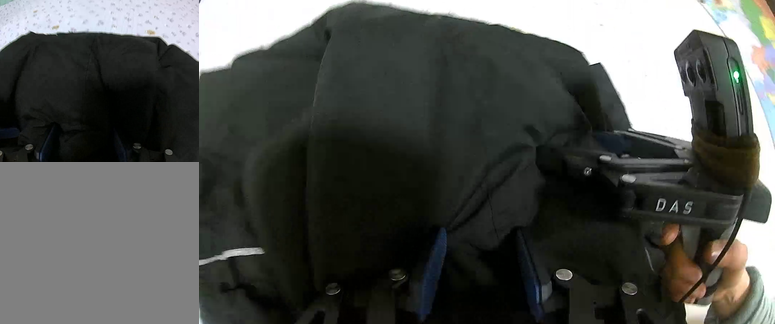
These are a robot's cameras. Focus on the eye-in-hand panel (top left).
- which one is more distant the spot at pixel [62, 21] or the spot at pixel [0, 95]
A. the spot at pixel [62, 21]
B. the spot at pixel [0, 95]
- A
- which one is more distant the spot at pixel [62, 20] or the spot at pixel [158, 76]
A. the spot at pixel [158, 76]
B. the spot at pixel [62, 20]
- B
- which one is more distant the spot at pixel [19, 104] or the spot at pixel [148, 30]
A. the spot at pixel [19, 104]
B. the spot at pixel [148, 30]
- B
